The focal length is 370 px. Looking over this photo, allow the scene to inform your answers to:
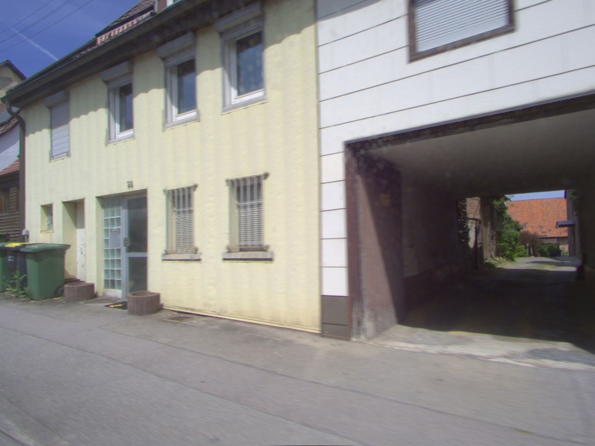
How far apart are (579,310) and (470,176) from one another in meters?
2.87

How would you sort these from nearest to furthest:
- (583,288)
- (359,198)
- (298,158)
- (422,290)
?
(359,198) → (298,158) → (422,290) → (583,288)

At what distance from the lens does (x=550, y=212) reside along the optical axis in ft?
146

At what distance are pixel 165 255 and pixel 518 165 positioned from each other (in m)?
6.17

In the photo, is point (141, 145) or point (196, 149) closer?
point (196, 149)

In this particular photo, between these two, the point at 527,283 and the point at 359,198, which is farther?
the point at 527,283

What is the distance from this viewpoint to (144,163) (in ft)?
22.4

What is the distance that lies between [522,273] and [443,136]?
34.1ft

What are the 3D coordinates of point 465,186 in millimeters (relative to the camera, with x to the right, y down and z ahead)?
(3820, -798, 8162)

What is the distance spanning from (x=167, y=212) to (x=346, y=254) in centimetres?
348

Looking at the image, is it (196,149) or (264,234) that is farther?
(196,149)

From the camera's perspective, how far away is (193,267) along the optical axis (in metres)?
6.04

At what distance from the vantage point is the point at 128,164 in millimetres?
7096

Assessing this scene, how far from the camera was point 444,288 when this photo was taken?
27.1 feet

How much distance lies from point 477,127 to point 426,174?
9.82ft

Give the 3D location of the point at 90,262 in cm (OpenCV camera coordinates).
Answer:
(-430, 80, 774)

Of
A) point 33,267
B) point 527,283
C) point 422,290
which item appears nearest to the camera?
point 422,290

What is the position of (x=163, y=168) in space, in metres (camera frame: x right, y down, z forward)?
(-2.36, -0.91, 6.54)

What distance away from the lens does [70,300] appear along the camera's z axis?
7.12 metres

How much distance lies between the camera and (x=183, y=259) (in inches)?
244

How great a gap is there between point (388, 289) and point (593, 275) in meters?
5.18

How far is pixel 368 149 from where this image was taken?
4.47 m

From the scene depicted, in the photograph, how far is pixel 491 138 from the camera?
440cm
